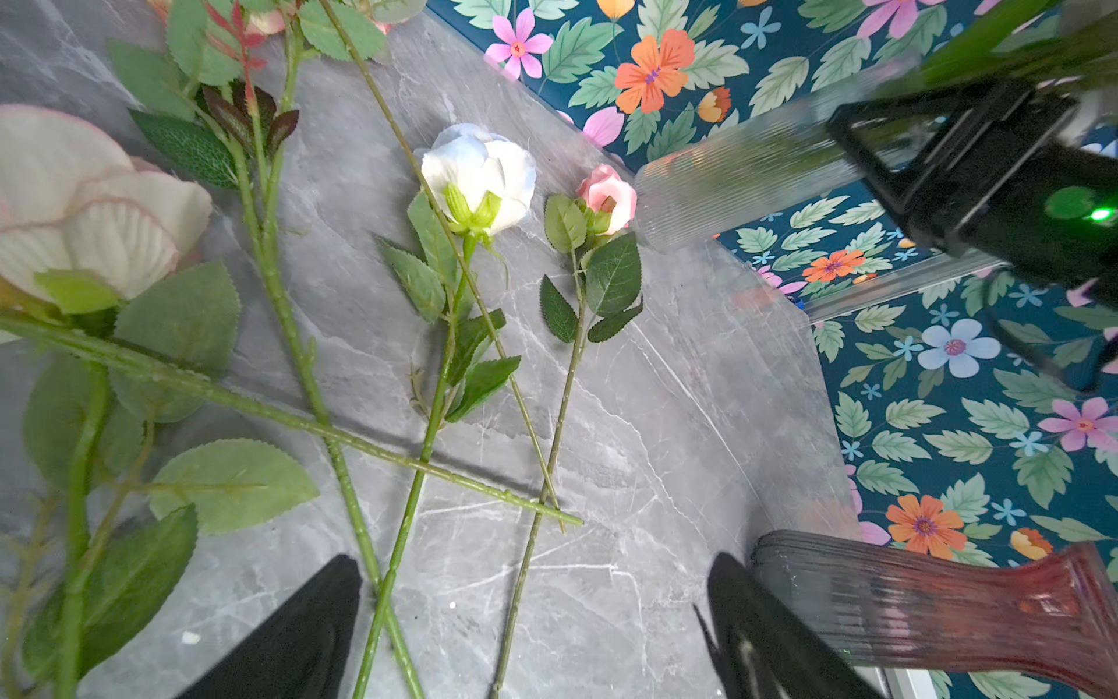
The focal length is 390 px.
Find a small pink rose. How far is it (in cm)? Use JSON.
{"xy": [603, 185], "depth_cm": 33.4}
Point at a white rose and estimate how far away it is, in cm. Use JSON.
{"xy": [471, 158], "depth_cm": 23.0}
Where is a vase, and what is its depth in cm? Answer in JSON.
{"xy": [898, 607], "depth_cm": 31.8}
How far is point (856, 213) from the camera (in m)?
0.548
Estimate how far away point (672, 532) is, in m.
0.333
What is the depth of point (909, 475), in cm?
64.4
